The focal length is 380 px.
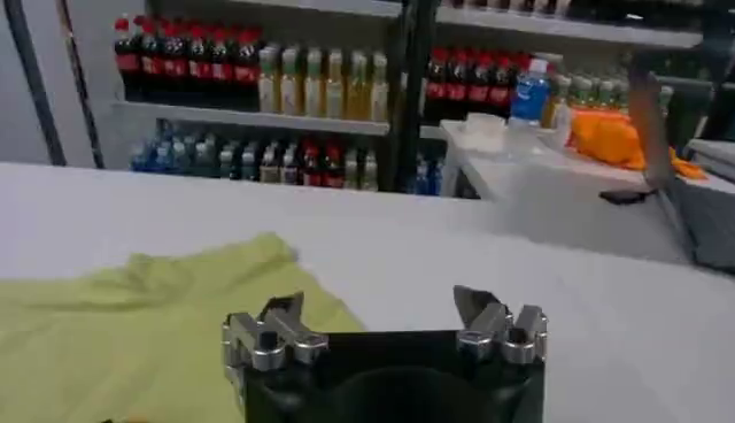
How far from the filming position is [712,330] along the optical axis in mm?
372

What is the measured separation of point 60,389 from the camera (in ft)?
0.81

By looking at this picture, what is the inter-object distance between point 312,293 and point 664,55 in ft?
5.32

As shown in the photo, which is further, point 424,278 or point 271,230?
point 271,230

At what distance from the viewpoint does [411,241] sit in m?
0.47

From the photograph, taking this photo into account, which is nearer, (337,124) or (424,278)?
(424,278)

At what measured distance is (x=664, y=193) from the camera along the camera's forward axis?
1.937 ft

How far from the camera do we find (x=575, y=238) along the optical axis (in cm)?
52.5

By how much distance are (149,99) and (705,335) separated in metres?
1.42

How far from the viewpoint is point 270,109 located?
1233 mm

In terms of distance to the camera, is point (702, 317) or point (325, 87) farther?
point (325, 87)

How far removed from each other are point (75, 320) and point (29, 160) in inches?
85.12

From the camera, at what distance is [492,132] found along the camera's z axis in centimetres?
97.8

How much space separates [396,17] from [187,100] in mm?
725

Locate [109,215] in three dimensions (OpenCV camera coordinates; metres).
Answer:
(-0.319, -0.004, 0.458)

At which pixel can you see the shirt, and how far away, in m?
[126,332], 0.298 m

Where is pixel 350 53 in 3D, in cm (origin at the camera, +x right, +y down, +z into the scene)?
(-7.0, -54.7, 125.8)

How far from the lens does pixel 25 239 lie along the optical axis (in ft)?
1.31
